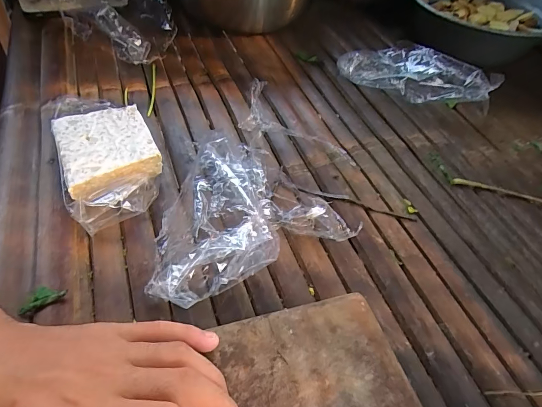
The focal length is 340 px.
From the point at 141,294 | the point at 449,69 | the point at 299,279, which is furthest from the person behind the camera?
the point at 449,69

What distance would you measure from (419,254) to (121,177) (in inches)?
11.76

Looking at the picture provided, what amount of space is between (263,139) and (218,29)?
0.870ft

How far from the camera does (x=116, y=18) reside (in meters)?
0.414

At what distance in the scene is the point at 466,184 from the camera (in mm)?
420

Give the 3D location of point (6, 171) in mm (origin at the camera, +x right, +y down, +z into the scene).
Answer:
(-279, -34, 334)

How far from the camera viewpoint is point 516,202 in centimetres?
41.6

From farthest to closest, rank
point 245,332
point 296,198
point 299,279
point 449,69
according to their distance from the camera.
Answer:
point 449,69 → point 296,198 → point 299,279 → point 245,332

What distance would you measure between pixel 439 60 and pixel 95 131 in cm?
45.5

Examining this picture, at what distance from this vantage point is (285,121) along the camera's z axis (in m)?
0.439

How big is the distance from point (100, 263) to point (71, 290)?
32mm

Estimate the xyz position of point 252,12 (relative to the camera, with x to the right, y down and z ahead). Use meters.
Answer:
(-0.032, -0.324, 0.552)

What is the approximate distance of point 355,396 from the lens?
250 millimetres

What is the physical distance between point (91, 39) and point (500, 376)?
0.614m

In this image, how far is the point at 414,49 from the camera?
0.495 meters

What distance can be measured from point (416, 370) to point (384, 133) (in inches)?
10.92

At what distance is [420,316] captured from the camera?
31.9 cm

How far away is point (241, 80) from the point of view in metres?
0.498

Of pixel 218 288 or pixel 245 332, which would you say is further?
pixel 218 288

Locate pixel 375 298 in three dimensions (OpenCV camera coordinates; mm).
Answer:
(90, 81, 324)

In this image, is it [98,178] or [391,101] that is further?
[391,101]

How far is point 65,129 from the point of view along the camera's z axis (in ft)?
1.081

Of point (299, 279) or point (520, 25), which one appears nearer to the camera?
point (299, 279)
